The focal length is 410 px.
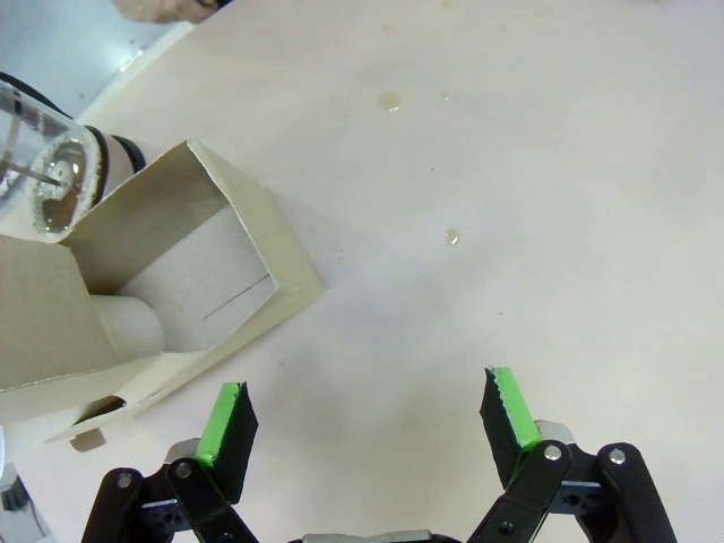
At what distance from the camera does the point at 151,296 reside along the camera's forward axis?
0.262 m

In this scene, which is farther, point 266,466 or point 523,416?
point 266,466

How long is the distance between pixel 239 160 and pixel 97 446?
25.0cm

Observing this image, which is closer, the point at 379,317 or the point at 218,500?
the point at 218,500

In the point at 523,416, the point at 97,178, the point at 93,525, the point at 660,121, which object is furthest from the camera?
the point at 660,121

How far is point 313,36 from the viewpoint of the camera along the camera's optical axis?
0.259m

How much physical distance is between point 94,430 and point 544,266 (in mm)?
349

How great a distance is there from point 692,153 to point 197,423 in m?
0.398

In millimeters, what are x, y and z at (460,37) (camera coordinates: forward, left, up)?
(244, -68, 165)

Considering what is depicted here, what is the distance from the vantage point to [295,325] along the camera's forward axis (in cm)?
24.5

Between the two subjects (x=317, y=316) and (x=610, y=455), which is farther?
(x=317, y=316)

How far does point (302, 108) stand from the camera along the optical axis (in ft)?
0.838

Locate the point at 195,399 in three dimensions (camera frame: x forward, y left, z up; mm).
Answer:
(252, 112, -82)

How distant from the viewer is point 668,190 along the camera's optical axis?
218mm

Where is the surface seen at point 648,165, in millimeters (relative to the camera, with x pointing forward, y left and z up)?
(221, -192, 75)

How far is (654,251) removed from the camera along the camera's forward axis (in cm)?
21.7

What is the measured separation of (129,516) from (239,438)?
0.047 m

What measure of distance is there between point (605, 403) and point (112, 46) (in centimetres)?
198.7

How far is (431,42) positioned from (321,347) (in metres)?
0.215

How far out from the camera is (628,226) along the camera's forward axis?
0.725 feet

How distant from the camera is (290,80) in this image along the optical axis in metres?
0.258

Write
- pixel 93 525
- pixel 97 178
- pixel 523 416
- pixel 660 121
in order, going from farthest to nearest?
pixel 660 121 > pixel 97 178 > pixel 523 416 > pixel 93 525

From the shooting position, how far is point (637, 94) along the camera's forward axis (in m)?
0.224
